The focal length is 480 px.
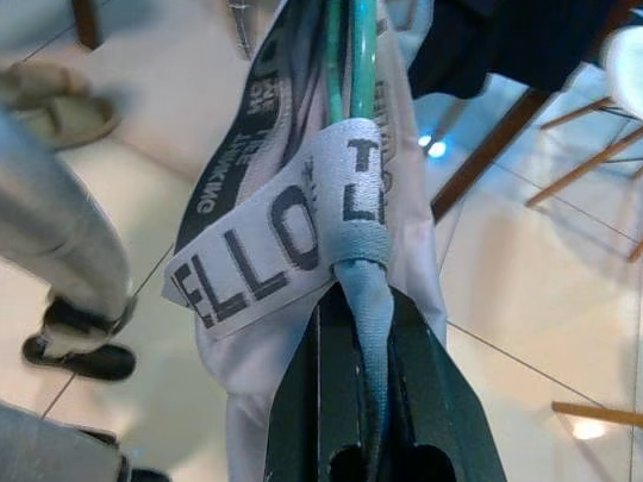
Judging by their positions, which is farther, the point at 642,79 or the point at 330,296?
the point at 642,79

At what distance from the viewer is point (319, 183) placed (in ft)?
0.30

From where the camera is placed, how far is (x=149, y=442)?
33.04 inches

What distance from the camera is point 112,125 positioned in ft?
3.44

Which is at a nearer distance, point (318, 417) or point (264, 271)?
point (318, 417)

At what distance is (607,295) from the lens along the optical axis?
3.804ft

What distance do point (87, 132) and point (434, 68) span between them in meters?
0.72

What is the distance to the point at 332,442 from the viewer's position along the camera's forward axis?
0.06 m

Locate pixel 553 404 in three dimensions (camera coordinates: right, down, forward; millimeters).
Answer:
(486, 342, 1008)

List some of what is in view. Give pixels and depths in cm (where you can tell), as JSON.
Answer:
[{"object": "pale grey garment", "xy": [299, 252], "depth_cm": 12.5}, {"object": "green hanger", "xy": [363, 39]}]

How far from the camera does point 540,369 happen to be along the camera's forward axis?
1038 mm

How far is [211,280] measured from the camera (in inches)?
5.29

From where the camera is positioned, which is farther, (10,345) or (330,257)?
(10,345)

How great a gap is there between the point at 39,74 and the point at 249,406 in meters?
1.13

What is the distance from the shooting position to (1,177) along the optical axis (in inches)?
14.05

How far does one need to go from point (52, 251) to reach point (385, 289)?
422 mm

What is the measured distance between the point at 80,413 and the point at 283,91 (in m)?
0.85

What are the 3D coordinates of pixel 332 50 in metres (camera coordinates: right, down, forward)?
(0.003, -0.054, 0.135)
